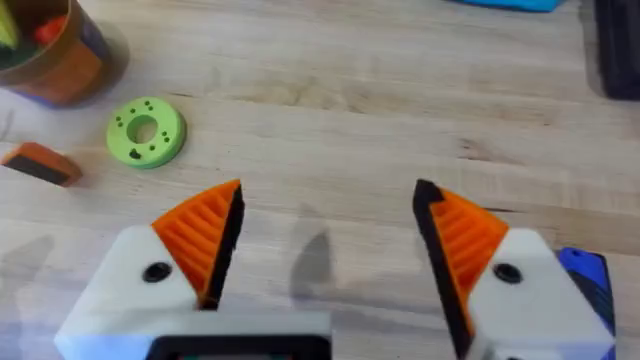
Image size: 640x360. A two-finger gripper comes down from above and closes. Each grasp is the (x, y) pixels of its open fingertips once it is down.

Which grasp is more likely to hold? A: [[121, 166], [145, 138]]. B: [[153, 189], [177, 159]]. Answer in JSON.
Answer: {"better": "A", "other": "slips"}

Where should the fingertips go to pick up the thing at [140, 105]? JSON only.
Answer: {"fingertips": [[116, 168], [147, 135]]}

